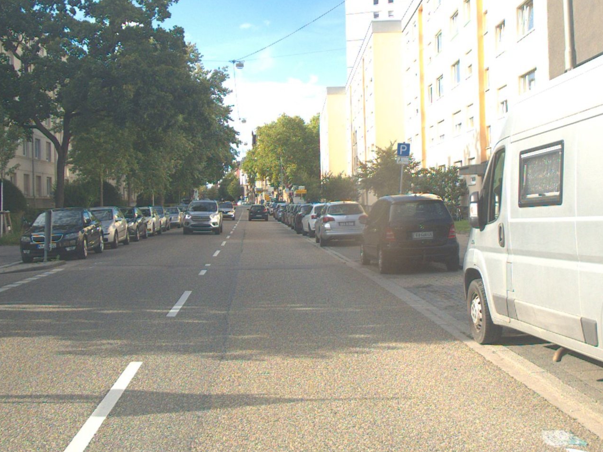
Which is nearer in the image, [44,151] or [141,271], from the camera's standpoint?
[141,271]

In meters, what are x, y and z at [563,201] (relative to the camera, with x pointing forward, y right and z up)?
(6.06, 2.06, 0.18)

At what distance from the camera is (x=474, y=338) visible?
8669 millimetres

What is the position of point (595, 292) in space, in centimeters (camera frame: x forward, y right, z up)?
(549, 208, -45)

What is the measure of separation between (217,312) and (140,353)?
123 inches

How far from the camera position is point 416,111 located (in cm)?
6043

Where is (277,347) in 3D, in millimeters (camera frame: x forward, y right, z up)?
(8252, -256, -1234)

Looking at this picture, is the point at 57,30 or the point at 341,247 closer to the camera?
the point at 341,247

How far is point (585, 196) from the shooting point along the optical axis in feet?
18.6

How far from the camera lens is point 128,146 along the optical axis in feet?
169

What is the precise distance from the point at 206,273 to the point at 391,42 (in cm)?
5207

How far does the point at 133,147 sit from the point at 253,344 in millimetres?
44753

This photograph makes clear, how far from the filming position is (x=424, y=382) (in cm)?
657

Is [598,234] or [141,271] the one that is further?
[141,271]

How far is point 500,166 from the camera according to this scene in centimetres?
765

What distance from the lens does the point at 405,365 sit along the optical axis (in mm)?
7275

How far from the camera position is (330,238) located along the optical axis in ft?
86.2

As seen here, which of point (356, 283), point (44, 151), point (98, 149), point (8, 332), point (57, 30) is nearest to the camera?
point (8, 332)

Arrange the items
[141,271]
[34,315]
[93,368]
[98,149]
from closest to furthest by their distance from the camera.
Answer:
[93,368] < [34,315] < [141,271] < [98,149]

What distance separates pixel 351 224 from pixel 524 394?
20311mm

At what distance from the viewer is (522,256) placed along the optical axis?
677cm

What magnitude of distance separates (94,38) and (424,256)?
25.1m

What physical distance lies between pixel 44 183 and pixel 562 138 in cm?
6542
